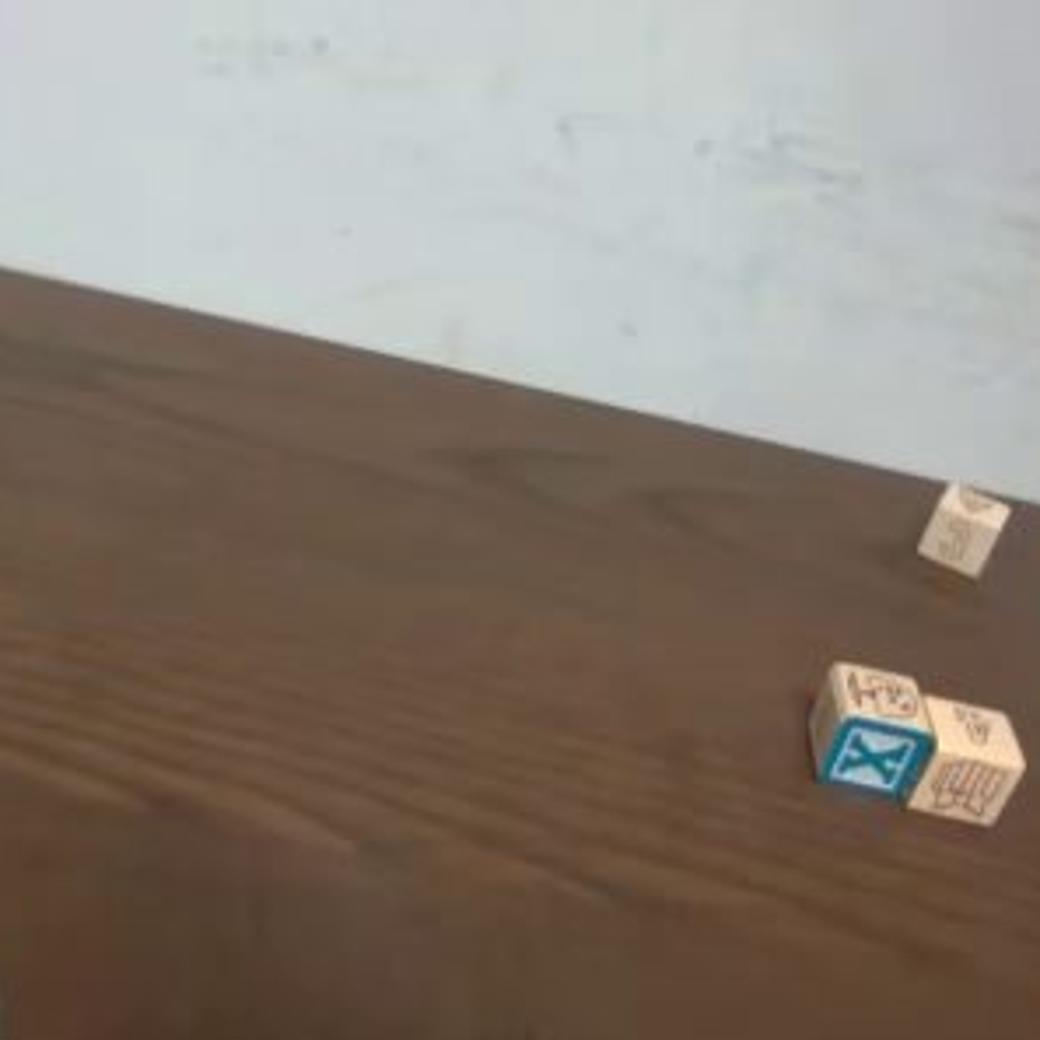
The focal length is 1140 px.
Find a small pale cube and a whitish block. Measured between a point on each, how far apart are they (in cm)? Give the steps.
Small pale cube: pixel (971, 772), depth ≈ 37.2 cm
Whitish block: pixel (870, 730), depth ≈ 37.3 cm
Gap in the image plane ≈ 3.6 cm
Depth gap = 37.3 - 37.2 = 0.1 cm
Straight-line distance = √(gap in the image plane² + depth gap²) = √(3.6² + 0.1²) = 3.6 cm
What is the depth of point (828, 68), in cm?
52.1
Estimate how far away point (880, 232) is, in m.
0.558
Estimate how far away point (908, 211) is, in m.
0.552
